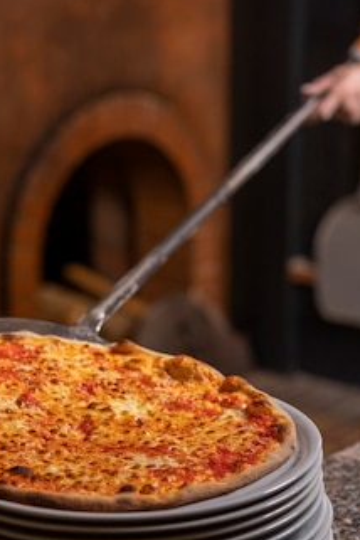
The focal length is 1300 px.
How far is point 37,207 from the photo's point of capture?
3.71m

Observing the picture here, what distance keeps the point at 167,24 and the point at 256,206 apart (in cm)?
72

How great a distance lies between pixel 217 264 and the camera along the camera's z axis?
4.43m

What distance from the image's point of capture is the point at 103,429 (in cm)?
131

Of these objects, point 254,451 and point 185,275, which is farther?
point 185,275

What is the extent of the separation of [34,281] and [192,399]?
96.6 inches

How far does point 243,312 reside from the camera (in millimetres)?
4515

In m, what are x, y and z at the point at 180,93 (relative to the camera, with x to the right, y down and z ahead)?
(0.00, -0.56, 4.14)

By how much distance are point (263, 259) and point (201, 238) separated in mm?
248

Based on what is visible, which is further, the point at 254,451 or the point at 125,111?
the point at 125,111

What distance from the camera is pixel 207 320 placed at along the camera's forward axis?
13.4 ft

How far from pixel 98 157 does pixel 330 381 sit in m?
1.11

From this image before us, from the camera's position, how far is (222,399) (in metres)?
1.37

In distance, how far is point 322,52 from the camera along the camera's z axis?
421cm

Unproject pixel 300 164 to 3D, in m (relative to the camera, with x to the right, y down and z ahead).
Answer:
(0.40, -0.35, 4.29)

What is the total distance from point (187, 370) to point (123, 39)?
8.54 feet

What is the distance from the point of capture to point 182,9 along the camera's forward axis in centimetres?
406

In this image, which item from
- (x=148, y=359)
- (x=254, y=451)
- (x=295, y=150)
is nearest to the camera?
(x=254, y=451)

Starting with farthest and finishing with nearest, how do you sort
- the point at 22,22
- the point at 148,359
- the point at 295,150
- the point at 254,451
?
1. the point at 295,150
2. the point at 22,22
3. the point at 148,359
4. the point at 254,451

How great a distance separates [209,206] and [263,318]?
2521 mm

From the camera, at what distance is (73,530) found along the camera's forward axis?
1.11 m

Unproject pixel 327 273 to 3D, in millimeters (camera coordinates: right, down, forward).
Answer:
(468, 11, 4120)
